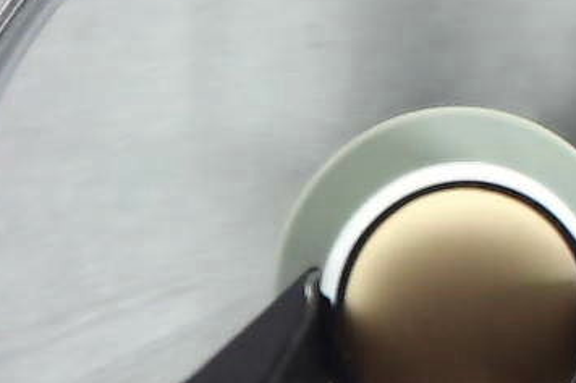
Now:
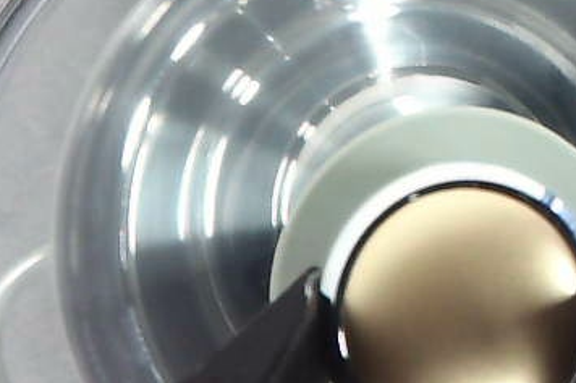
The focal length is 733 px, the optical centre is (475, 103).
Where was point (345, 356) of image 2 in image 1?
moved
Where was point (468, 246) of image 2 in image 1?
moved
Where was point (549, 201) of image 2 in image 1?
moved
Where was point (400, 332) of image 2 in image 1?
moved
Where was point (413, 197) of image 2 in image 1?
moved
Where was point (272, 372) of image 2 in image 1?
on the gripper
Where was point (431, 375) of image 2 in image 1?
moved
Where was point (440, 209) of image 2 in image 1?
moved
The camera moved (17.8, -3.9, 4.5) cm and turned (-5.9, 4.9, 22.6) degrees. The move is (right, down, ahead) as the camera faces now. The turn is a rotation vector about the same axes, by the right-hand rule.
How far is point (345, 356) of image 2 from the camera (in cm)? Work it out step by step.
Same point in image 1: it moved, so can't triangulate
Depth by eye: about 11.1 cm
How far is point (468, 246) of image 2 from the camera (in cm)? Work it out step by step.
Same point in image 1: it moved, so can't triangulate
Depth by eye: about 11.5 cm
